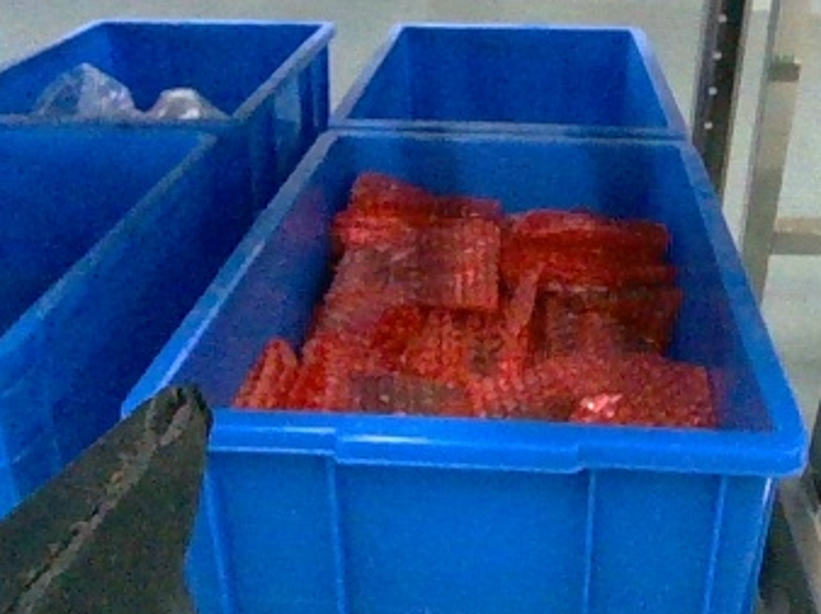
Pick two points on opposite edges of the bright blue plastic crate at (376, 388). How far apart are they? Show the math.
Actual size ≈ 34.4 cm
Opposite edges: (142, 381), (793, 403)
Size in pixels = √((793 - 142)² + (403 - 381)²) = 651 px
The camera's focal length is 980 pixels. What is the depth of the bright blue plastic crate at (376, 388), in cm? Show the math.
Depth = focal length × actual size / size in pixels = 980 × 34.4 / 651 = 51.8 cm
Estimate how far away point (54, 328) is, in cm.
60.1
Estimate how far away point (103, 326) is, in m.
0.675
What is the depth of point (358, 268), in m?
0.833
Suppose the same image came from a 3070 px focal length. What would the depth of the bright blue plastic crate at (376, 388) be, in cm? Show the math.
Depth = focal length × actual size / size in pixels = 3070 × 34.4 / 651 = 162.2 cm
